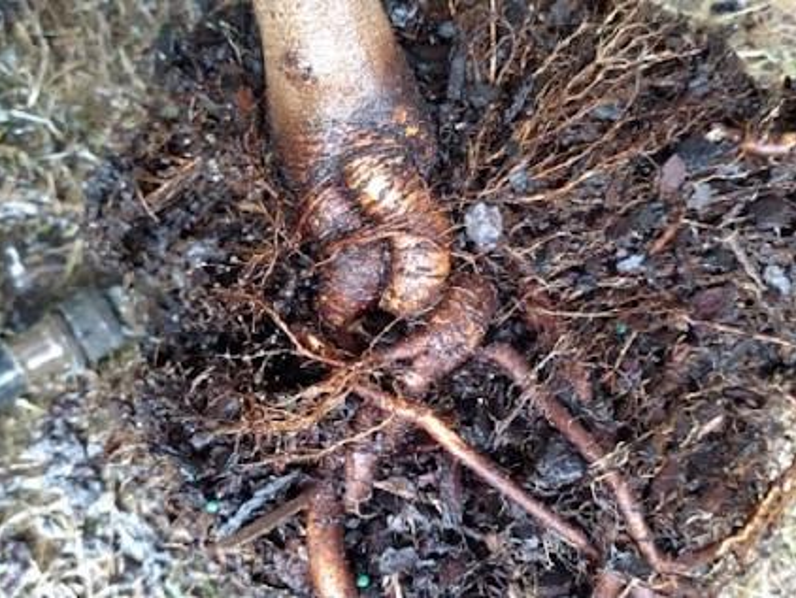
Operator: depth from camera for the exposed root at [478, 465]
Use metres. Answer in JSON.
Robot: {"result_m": 0.690}
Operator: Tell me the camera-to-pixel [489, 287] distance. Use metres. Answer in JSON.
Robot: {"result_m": 0.699}
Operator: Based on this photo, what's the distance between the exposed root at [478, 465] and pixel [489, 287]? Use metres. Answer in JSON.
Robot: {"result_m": 0.072}
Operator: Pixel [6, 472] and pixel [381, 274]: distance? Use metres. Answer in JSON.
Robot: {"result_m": 0.214}
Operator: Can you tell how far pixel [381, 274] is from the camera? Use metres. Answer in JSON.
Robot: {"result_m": 0.699}
